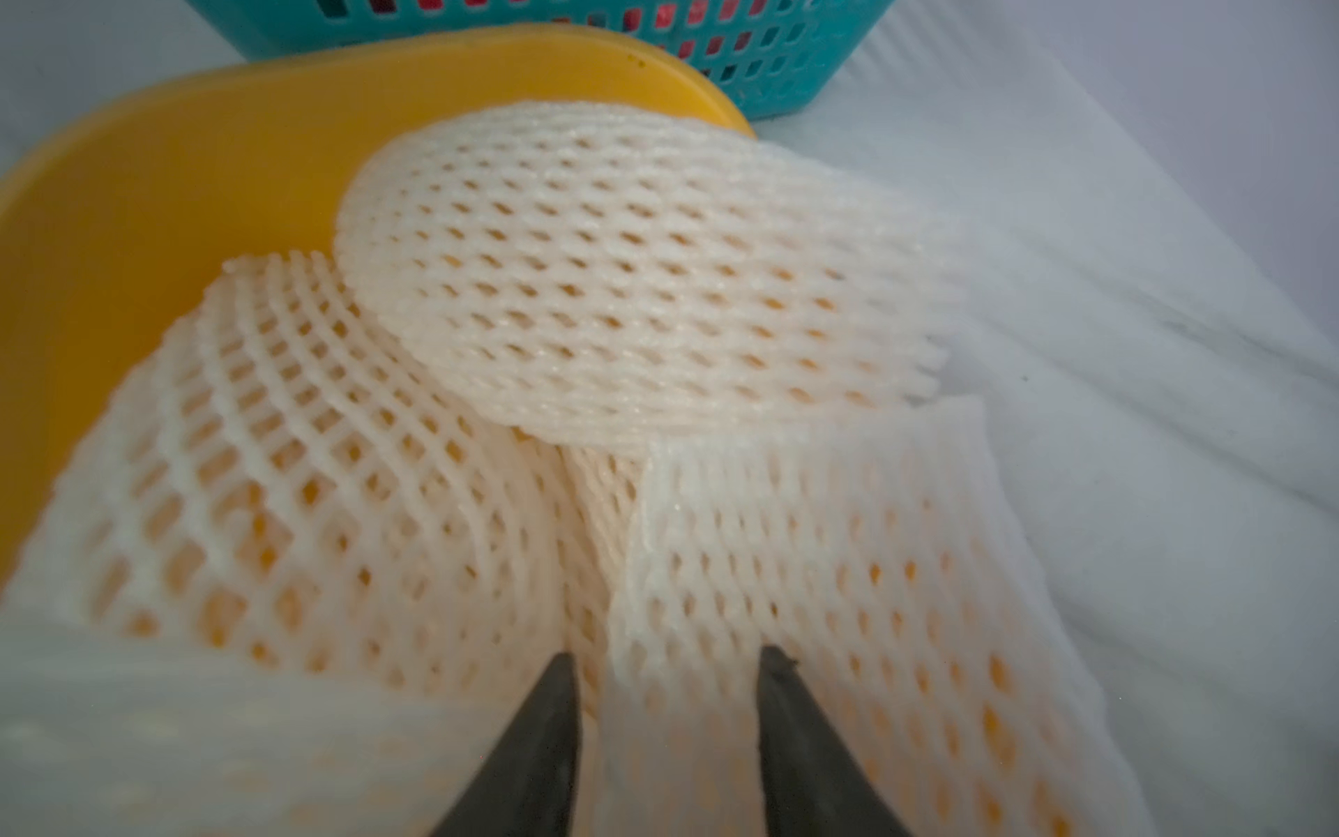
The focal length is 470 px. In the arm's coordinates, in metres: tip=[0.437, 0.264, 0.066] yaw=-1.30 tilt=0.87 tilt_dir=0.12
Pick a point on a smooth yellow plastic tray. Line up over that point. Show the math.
Smooth yellow plastic tray: pixel (206, 172)
Spot straight below the gripper: (637, 657)
Error right in the picture ~ -0.113 m
Error up in the picture ~ 0.101 m
Picture right, in the arm's axes = (cos(yaw), sin(yaw)) = (cos(-1.30), sin(-1.30)) = (0.267, -0.964)
Picture up, in the arm's axes = (-sin(yaw), cos(yaw)) = (0.964, 0.267)
Move = error right * picture right + error up * picture up = -0.113 * (0.267, -0.964) + 0.101 * (0.964, 0.267) = (0.067, 0.136) m
Goal = tip + move = (0.437, 0.264) + (0.067, 0.136) = (0.504, 0.400) m
Distance to move = sqrt(0.067**2 + 0.136**2) = 0.152 m
Lined up before the move (within 0.02 m)? 0.152 >= 0.02, so no
